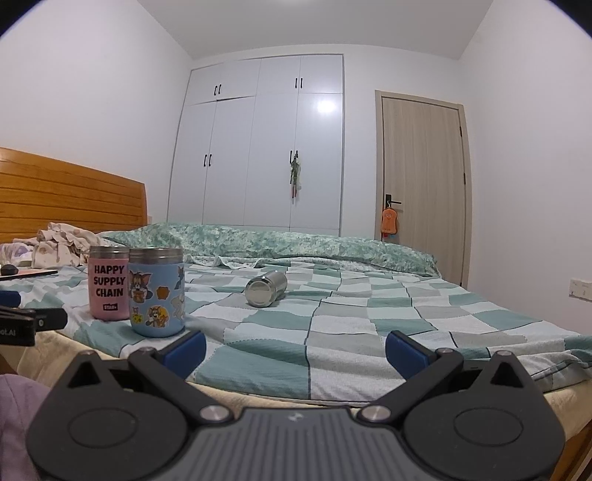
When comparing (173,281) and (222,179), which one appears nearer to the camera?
(173,281)

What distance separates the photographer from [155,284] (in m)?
0.30

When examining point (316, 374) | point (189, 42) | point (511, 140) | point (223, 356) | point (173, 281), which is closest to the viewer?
point (316, 374)

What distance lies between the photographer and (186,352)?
0.11 metres

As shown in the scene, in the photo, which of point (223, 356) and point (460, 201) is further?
point (460, 201)

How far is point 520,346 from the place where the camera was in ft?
0.75

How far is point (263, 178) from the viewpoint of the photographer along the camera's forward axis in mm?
2355

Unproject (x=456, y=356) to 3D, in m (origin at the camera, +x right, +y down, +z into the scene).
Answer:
(0.054, 0.031, 0.080)

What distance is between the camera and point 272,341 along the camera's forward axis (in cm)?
28.8

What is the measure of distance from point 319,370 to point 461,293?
555 millimetres

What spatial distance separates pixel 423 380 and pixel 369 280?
0.84m

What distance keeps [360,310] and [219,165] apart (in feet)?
7.66

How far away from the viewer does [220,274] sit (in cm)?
87.1

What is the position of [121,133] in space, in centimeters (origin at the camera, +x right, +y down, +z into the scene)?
(-142.2, -106.7, 168.1)

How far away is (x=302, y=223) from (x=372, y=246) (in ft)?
4.04

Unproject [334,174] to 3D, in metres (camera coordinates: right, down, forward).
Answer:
(0.310, -0.795, 2.260)

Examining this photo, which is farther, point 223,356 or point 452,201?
point 452,201

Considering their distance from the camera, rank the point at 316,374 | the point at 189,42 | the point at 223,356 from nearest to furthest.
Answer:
1. the point at 316,374
2. the point at 223,356
3. the point at 189,42

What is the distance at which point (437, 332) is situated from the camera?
332 millimetres

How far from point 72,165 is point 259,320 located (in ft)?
5.79

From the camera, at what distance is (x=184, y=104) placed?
242.9 cm

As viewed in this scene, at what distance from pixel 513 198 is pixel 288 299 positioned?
1.84 meters

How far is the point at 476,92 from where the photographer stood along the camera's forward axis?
174.6 cm
